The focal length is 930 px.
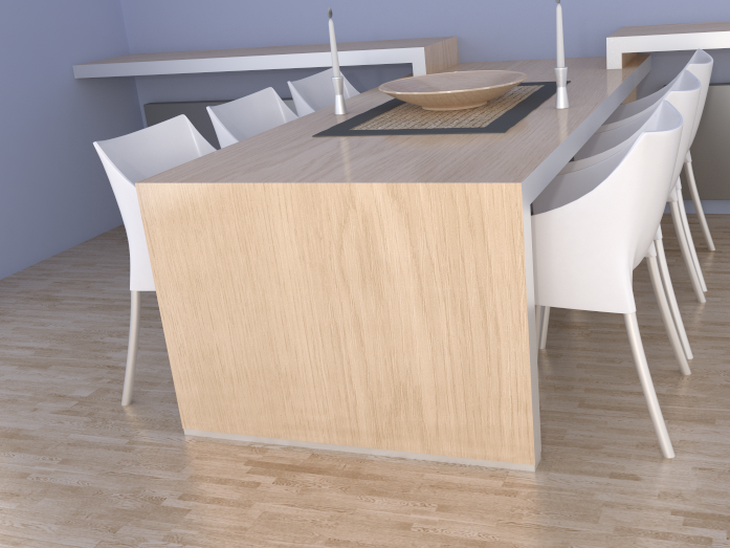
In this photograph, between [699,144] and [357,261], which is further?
[699,144]

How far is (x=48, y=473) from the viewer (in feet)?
8.21

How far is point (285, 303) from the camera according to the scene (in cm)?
234

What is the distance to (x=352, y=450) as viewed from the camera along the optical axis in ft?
7.93

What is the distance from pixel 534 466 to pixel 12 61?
322cm

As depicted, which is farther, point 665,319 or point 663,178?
point 665,319

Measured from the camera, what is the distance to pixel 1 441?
2.71 meters

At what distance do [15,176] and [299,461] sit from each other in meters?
2.57

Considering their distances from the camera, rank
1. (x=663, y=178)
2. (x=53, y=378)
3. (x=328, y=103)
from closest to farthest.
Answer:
(x=663, y=178)
(x=53, y=378)
(x=328, y=103)

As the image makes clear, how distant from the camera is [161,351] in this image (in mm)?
3242

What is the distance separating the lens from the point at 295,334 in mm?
2362

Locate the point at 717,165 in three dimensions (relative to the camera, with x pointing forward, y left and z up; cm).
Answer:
(397, -154, 48)

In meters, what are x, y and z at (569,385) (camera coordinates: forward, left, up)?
(2.65, -0.59, -0.32)

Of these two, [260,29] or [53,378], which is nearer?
[53,378]

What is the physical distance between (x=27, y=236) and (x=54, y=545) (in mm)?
2535

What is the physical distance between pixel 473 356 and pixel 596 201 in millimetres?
460

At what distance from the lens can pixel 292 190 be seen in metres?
2.23

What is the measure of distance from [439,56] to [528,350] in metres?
2.29

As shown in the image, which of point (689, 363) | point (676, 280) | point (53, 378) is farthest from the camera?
point (676, 280)

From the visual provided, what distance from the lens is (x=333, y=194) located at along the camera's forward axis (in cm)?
219

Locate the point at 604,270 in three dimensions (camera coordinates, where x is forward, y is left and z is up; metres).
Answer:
(2.15, -0.56, 0.01)

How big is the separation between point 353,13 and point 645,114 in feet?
6.32

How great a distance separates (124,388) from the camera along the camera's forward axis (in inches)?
112
